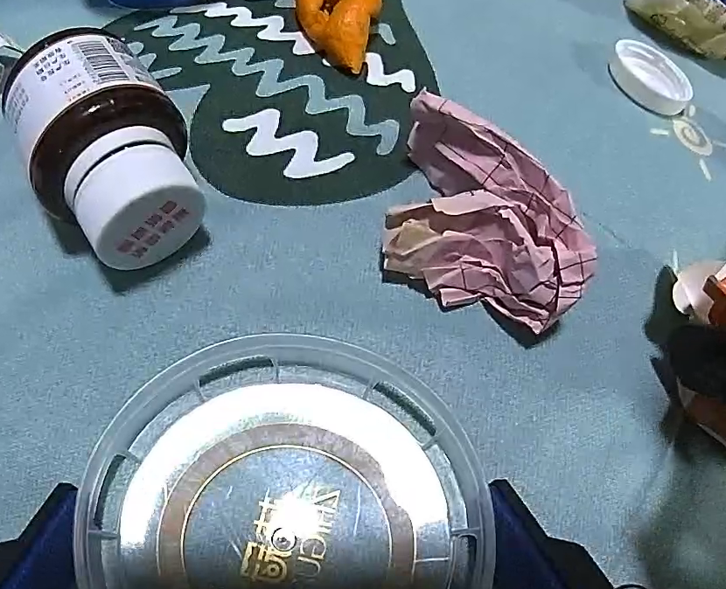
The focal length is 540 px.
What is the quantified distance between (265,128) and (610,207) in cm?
11.6

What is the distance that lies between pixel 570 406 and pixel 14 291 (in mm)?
155

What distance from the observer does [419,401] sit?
123 millimetres

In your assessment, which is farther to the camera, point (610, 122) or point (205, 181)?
point (610, 122)

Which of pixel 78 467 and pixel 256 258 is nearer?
pixel 78 467

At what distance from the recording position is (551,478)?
0.121 meters

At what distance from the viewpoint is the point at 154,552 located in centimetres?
10.1

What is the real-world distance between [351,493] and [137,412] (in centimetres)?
5.2

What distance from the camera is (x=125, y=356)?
12.4 centimetres

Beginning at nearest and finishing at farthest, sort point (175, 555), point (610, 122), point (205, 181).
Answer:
point (175, 555) → point (205, 181) → point (610, 122)

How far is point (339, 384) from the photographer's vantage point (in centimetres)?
12.3

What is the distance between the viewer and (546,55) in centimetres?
20.9

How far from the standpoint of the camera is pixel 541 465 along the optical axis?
0.123 meters

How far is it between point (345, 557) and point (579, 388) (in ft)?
0.245

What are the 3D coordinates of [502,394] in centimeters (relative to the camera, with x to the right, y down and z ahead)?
(3.5, 2.4, 13.1)

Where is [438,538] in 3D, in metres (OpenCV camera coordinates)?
(0.018, 0.052, 0.109)

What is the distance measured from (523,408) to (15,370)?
131 millimetres

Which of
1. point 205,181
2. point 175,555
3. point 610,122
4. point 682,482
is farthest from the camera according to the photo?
point 610,122

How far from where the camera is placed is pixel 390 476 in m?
0.114

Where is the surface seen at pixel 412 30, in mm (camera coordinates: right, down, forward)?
(23, -110, 205)

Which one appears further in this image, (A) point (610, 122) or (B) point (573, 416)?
(A) point (610, 122)

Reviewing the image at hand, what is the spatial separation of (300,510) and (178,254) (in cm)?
7.5

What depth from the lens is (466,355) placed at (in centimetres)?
13.5
